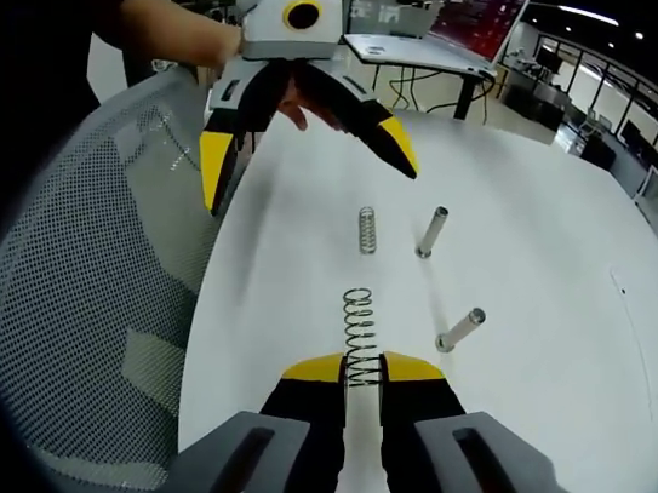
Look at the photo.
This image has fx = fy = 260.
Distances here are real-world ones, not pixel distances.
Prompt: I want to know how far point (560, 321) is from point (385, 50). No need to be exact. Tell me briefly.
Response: As the crow flies, point (560, 321) to point (385, 50) is 0.49 m.

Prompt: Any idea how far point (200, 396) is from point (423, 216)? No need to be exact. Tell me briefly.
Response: The Euclidean distance from point (200, 396) to point (423, 216) measures 0.29 m.

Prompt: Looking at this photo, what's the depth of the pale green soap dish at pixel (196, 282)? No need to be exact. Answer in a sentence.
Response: This image doesn't seem to have a pale green soap dish in it.

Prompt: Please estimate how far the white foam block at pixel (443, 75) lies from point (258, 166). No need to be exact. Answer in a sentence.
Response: No white foam block in view, so I can't say.

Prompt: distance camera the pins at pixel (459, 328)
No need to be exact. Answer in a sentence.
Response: The range from the camera to the pins at pixel (459, 328) is 0.16 m.

